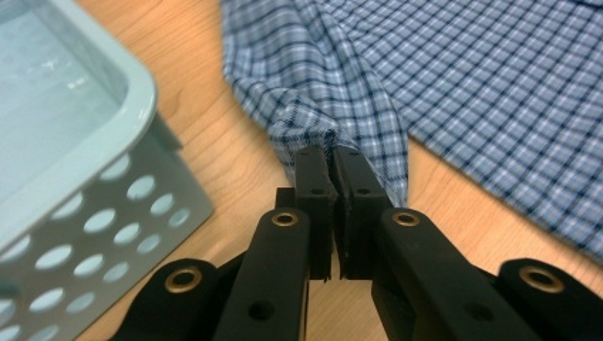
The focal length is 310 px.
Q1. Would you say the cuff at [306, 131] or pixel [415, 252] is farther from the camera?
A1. cuff at [306, 131]

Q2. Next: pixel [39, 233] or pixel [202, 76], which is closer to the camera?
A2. pixel [39, 233]

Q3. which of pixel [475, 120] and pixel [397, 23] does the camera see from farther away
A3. pixel [397, 23]

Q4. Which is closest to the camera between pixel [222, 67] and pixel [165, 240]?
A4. pixel [165, 240]

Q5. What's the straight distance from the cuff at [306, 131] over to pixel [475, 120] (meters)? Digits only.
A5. 0.093

